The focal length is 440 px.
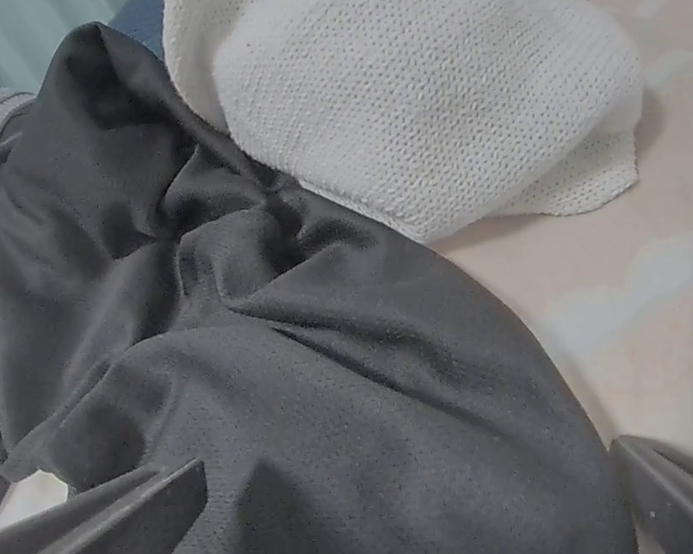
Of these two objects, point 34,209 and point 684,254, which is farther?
point 34,209

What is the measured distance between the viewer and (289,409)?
107mm

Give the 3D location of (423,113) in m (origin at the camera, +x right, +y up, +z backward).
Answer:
(0.019, 0.041, -0.107)

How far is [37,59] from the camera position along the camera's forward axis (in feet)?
3.97

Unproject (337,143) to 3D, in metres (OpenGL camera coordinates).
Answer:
(-0.003, 0.036, -0.118)

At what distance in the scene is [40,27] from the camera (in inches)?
44.73

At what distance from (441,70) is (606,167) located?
0.06 meters

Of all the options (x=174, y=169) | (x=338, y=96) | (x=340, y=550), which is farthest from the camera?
(x=174, y=169)

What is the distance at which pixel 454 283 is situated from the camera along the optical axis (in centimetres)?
11.1

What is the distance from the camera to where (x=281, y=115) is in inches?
4.86

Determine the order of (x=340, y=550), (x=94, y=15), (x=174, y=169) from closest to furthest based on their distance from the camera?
(x=340, y=550) < (x=174, y=169) < (x=94, y=15)

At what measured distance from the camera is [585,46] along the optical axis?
0.340 ft

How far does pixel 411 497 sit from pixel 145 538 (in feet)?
0.17

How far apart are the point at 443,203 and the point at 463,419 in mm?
56

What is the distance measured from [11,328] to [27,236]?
37mm

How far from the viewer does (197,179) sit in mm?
153

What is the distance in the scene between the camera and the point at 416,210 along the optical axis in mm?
119

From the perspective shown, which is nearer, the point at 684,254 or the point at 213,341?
the point at 684,254

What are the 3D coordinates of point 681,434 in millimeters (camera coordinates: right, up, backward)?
(64, -32, -70)

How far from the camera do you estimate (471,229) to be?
0.429 feet

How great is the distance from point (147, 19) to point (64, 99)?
0.08 meters
